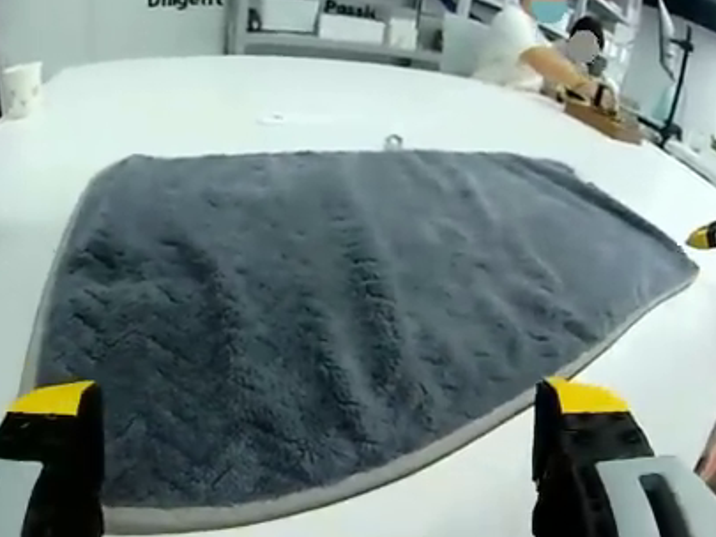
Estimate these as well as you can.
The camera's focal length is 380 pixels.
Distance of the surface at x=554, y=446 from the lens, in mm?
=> Approx. 78 mm
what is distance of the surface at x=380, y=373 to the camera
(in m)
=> Approx. 0.20 m
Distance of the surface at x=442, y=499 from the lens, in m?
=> Approx. 0.15 m
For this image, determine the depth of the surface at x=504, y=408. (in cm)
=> Approx. 19 cm
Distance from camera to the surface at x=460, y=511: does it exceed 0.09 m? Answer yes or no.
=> Yes
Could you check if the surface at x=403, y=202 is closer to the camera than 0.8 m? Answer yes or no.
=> Yes
